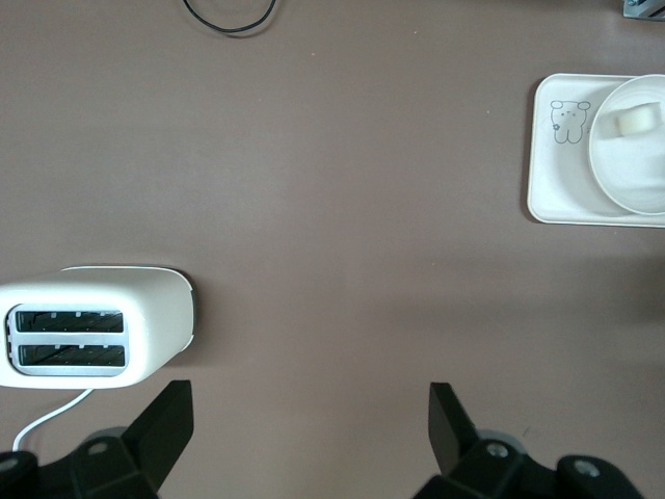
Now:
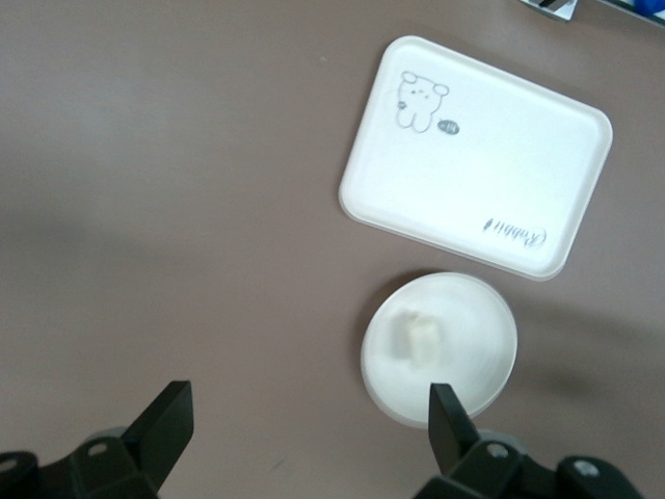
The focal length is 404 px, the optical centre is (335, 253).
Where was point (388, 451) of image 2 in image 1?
[615, 399]
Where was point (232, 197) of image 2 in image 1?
[447, 231]
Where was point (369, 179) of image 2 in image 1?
[546, 189]
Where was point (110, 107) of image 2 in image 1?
[349, 192]
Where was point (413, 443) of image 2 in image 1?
[634, 388]
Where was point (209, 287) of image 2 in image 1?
[446, 302]
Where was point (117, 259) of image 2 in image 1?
[377, 299]
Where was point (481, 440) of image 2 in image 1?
on the gripper
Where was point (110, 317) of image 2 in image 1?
[380, 343]
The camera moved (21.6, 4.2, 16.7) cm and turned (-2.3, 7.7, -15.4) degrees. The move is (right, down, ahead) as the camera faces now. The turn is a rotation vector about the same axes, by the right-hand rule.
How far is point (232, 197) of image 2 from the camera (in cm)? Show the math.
In image 1: (447, 231)
Lens distortion: small
Without the rotation = (447, 231) rotated by (2.3, -7.7, 15.4) degrees = (395, 238)
Parallax in x = 395 - 232 = 163 px
Pixels from centre = 395 - 335 = 60 px
Depth = (focal length * move right - pixels from centre * move ahead) / parallax = (404 * 21.6 - 60 * 16.7) / 163 = (8726.4 - 1002) / 163 = 7724.4 / 163 = 47.4 cm
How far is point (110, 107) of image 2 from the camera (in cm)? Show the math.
In image 1: (349, 192)
Lens distortion: small
Without the rotation = (349, 192) rotated by (2.3, -7.7, 15.4) degrees = (313, 174)
Parallax in x = 313 - 110 = 203 px
Pixels from centre = 313 - 335 = -22 px
Depth = (focal length * move right - pixels from centre * move ahead) / parallax = (404 * 21.6 - (-22) * 16.7) / 203 = (8726.4 - (-367.4)) / 203 = 9093.8 / 203 = 44.8 cm
